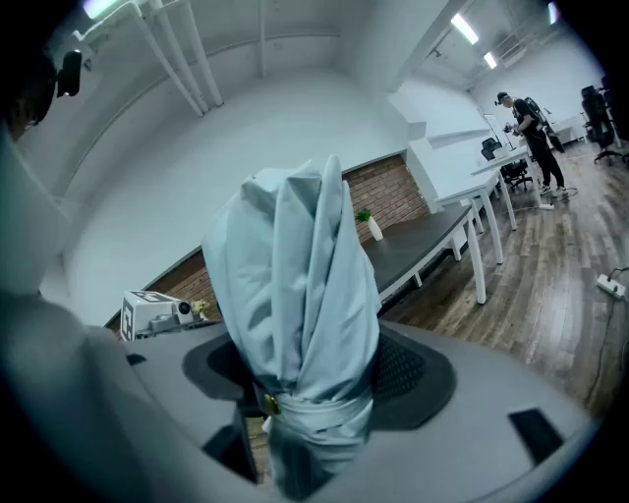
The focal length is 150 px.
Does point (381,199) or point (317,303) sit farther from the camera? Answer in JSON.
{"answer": "point (381,199)"}
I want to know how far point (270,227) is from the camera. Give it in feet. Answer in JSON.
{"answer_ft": 0.2}
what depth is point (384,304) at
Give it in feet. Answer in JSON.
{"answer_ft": 4.6}
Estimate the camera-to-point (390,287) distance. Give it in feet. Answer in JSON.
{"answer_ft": 1.7}
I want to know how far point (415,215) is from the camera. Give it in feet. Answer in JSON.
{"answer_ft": 4.8}
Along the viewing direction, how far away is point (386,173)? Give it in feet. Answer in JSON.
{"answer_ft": 4.7}
